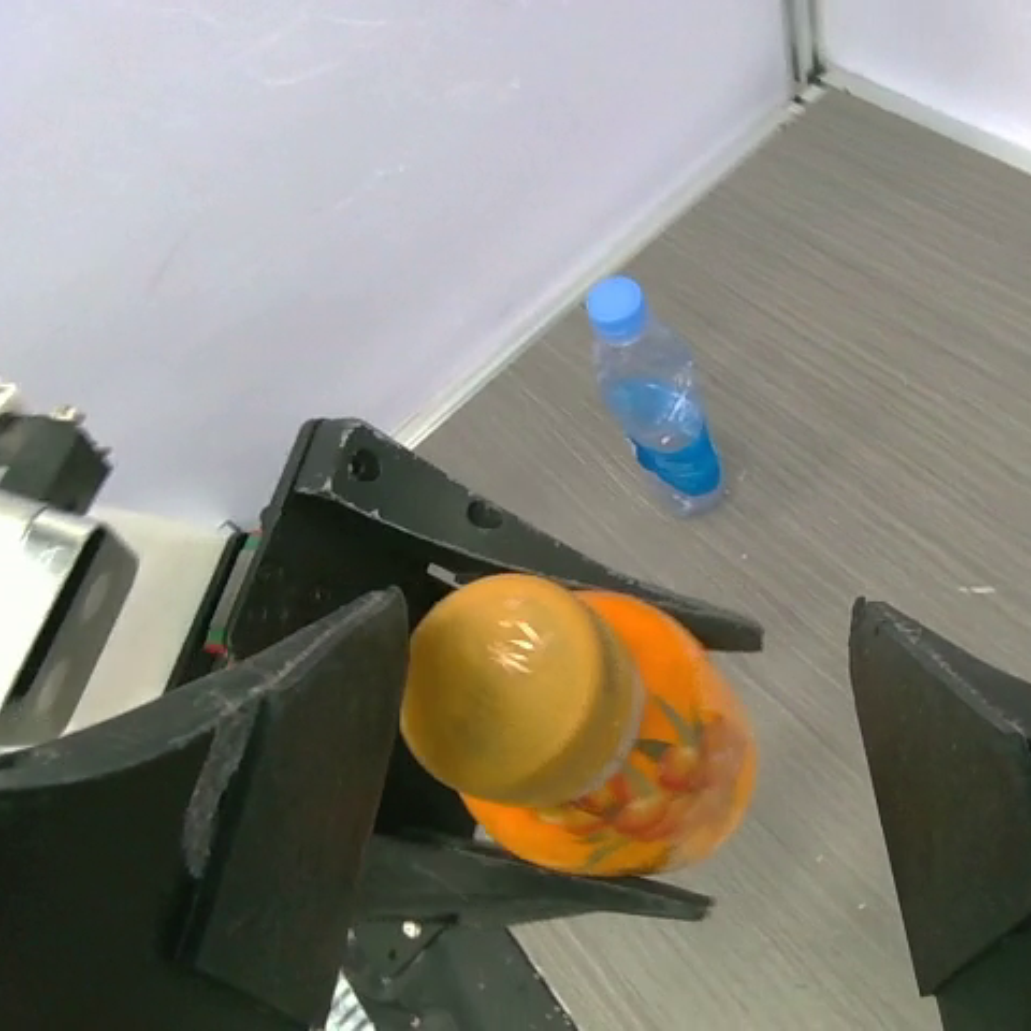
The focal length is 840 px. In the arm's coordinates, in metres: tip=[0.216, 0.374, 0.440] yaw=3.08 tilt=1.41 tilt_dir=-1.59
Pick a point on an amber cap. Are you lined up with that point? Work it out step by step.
Amber cap: at (518, 707)
Going straight down, the gripper lands at: (658, 661)
Error right in the image ≈ -0.016 m
Error up in the image ≈ -0.018 m
Image right, in the arm's axes = (cos(yaw), sin(yaw)) = (cos(3.08), sin(3.08)) = (-0.998, 0.062)
Image up, in the arm's axes = (-sin(yaw), cos(yaw)) = (-0.062, -0.998)
Move = error right × image right + error up × image up = -0.016 × (-0.998, 0.062) + (-0.018) × (-0.062, -0.998) = (0.017, 0.017) m
Goal = tip + move = (0.216, 0.374) + (0.017, 0.017) = (0.233, 0.391) m
Length of the move = √(0.017² + 0.017²) = 0.024 m
Lined up (within 0.02 m)? 0.024 ≥ 0.02, so no
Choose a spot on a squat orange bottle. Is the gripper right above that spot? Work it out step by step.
Squat orange bottle: at (585, 729)
Going straight down, the gripper lands at: (658, 661)
Error right in the image ≈ -0.006 m
Error up in the image ≈ -0.021 m
Image right, in the arm's axes = (cos(yaw), sin(yaw)) = (cos(3.08), sin(3.08)) = (-0.998, 0.062)
Image up, in the arm's axes = (-sin(yaw), cos(yaw)) = (-0.062, -0.998)
Move = error right × image right + error up × image up = -0.006 × (-0.998, 0.062) + (-0.021) × (-0.062, -0.998) = (0.007, 0.021) m
Goal = tip + move = (0.216, 0.374) + (0.007, 0.021) = (0.223, 0.395) m
Length of the move = √(0.007² + 0.021²) = 0.022 m
Lined up (within 0.02 m)? 0.022 ≥ 0.02, so no
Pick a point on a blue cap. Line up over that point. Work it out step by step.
Blue cap: at (619, 310)
Going straight down, the gripper lands at: (658, 661)
Error right in the image ≈ -0.061 m
Error up in the image ≈ 0.266 m
Image right, in the arm's axes = (cos(yaw), sin(yaw)) = (cos(3.08), sin(3.08)) = (-0.998, 0.062)
Image up, in the arm's axes = (-sin(yaw), cos(yaw)) = (-0.062, -0.998)
Move = error right × image right + error up × image up = -0.061 × (-0.998, 0.062) + 0.266 × (-0.062, -0.998) = (0.044, -0.269) m
Goal = tip + move = (0.216, 0.374) + (0.044, -0.269) = (0.260, 0.105) m
Length of the move = √(0.044² + (-0.269)²) = 0.273 m
Lined up to begin with (within 0.02 m)? 0.273 ≥ 0.02, so no
